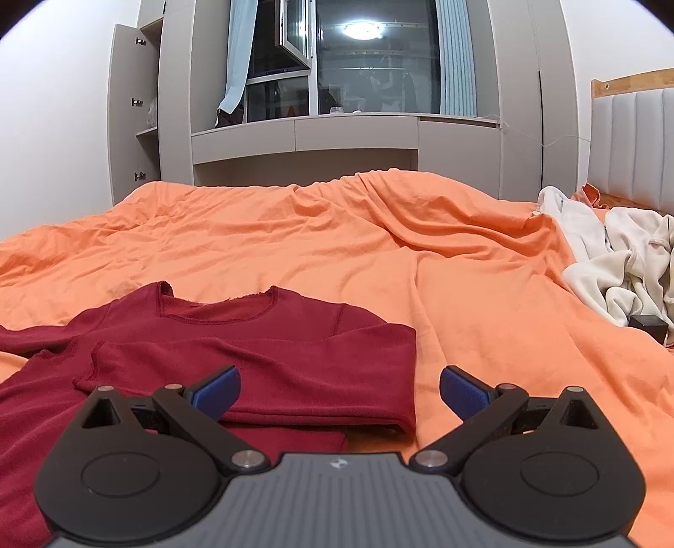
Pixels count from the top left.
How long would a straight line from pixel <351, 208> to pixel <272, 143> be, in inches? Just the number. 45.1
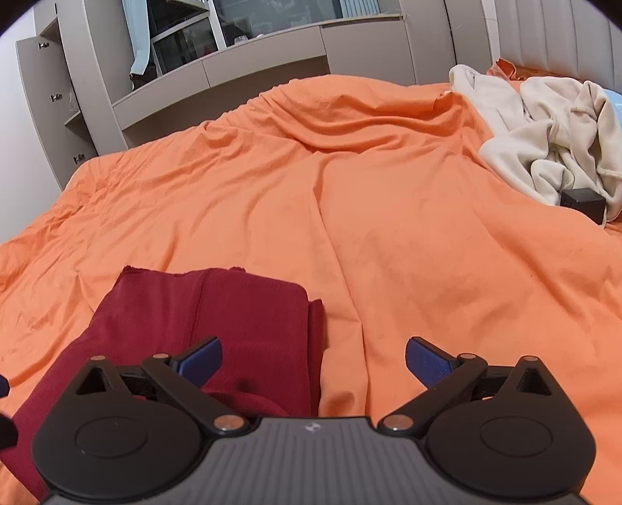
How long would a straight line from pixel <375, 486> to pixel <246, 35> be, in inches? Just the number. 103.7
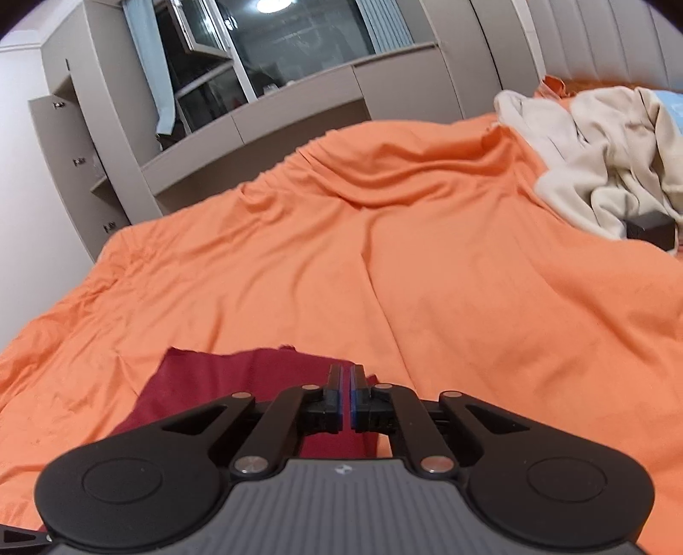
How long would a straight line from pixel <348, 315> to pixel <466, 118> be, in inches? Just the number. 61.7
